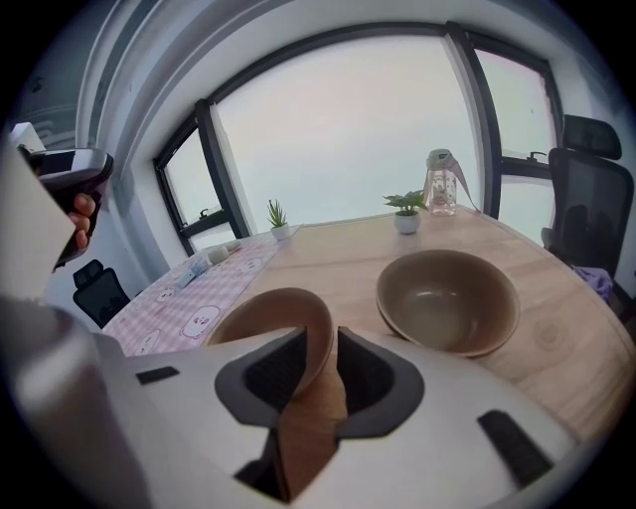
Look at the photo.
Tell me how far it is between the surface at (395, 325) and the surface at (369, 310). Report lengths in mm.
83 millimetres
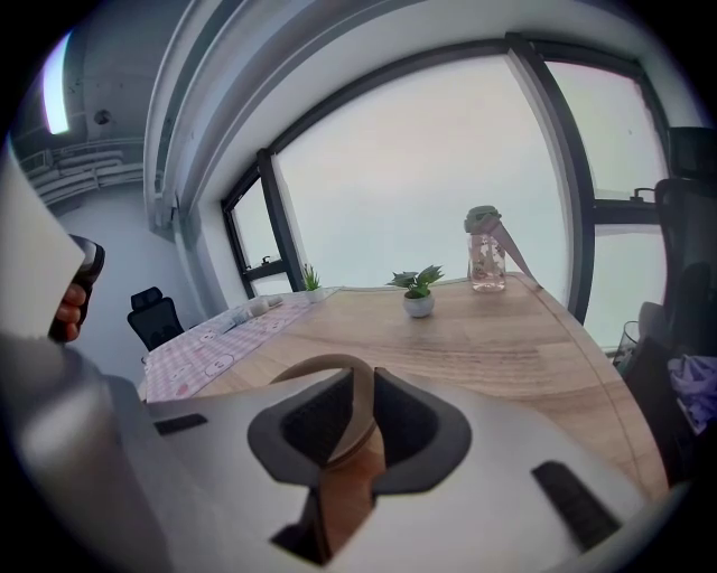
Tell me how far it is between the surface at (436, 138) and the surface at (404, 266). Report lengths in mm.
649 millimetres
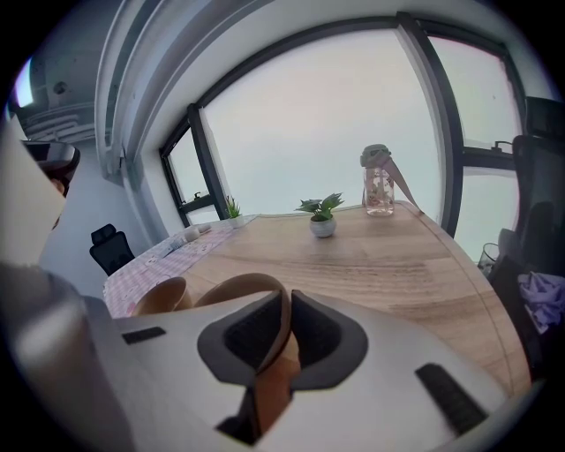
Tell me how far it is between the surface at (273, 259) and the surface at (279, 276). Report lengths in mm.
56 millimetres
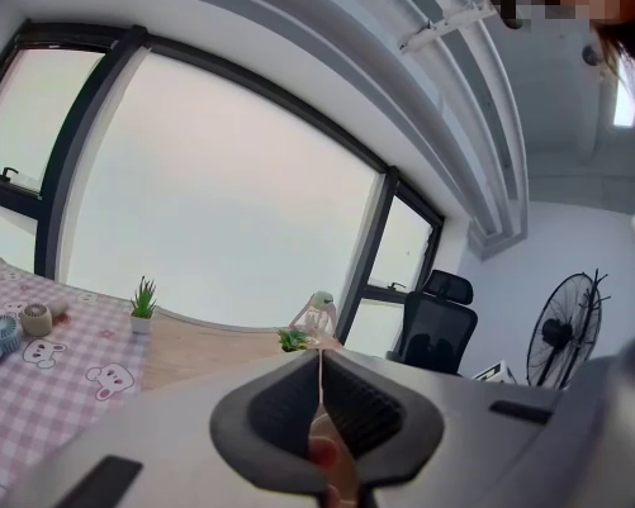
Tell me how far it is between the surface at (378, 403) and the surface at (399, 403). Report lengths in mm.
11 millimetres
